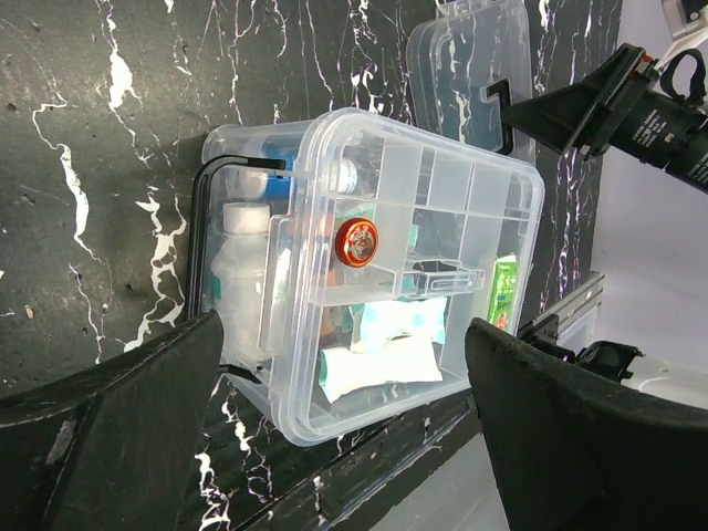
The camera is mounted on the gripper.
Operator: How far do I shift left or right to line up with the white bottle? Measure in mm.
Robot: left 64 mm
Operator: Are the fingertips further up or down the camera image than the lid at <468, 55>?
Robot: down
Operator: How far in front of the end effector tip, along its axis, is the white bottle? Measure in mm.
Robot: 93 mm
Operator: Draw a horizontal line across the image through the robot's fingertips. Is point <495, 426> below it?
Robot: yes
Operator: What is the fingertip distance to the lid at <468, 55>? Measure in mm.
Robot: 379 mm
